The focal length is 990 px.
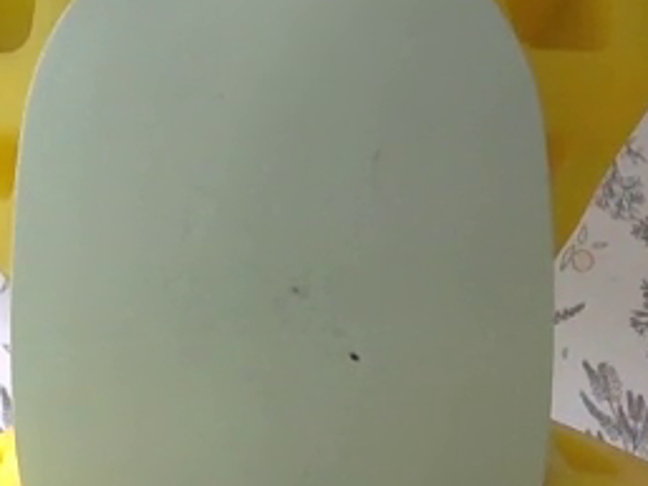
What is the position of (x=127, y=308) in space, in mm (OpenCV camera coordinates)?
(-14, 5, 71)

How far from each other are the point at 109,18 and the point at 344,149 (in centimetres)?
2.0

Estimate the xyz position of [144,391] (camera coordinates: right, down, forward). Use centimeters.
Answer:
(-1.3, 1.0, 7.1)

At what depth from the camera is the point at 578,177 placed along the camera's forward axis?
92 mm

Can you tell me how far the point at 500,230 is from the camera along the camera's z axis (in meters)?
0.07

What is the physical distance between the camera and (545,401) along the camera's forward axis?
73mm

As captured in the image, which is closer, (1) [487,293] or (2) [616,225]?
(1) [487,293]

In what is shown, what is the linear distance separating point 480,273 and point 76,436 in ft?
0.10

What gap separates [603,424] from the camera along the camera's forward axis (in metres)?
0.34

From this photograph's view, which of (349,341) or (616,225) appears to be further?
(616,225)

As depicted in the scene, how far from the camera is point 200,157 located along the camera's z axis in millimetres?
70

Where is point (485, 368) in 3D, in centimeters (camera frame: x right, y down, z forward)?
(1.1, 0.9, 7.2)

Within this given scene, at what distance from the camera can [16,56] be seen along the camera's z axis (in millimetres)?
83

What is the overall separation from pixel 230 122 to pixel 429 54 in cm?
1.5

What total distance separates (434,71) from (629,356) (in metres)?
0.29

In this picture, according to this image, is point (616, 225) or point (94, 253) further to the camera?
point (616, 225)

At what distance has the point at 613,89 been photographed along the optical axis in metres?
0.09

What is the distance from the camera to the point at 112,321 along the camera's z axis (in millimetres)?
71

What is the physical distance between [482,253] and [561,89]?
26 millimetres

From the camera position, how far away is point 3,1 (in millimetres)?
90
